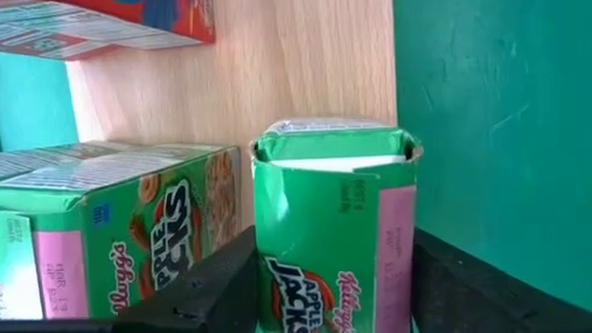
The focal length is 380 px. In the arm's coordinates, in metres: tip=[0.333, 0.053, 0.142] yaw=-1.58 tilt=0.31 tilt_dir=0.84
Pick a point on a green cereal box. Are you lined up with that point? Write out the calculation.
Green cereal box: pixel (333, 166)
Going straight down, the gripper lands at: (333, 241)
Gap right in the picture ≈ 0.004 m
Gap up in the picture ≈ 0.025 m
Picture right, in the arm's axes = (cos(yaw), sin(yaw)) = (cos(-1.58), sin(-1.58)) = (-0.009, -1.000)
Picture up, in the arm's axes = (-sin(yaw), cos(yaw)) = (1.000, -0.009)
Move = gap right · picture right + gap up · picture up = 0.004 · (-0.009, -1.000) + 0.025 · (1.000, -0.009) = (0.025, -0.004) m
Goal = tip + move = (0.333, 0.053) + (0.025, -0.004) = (0.358, 0.049) m
Length of the move = √(0.025² + (-0.004)²) = 0.025 m
Lined up (within 0.02 m)? 0.025 ≥ 0.02, so no
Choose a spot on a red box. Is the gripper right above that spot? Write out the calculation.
Red box: pixel (57, 9)
Going straight down, the gripper lands at: (333, 241)
Gap right in the picture ≈ -0.087 m
Gap up in the picture ≈ 0.068 m
Picture right, in the arm's axes = (cos(yaw), sin(yaw)) = (cos(-1.58), sin(-1.58)) = (-0.009, -1.000)
Picture up, in the arm's axes = (-sin(yaw), cos(yaw)) = (1.000, -0.009)
Move = gap right · picture right + gap up · picture up = -0.087 · (-0.009, -1.000) + 0.068 · (1.000, -0.009) = (0.069, 0.086) m
Goal = tip + move = (0.333, 0.053) + (0.069, 0.086) = (0.402, 0.139) m
Length of the move = √(0.069² + 0.086²) = 0.110 m
Lined up (within 0.02 m)? 0.110 ≥ 0.02, so no
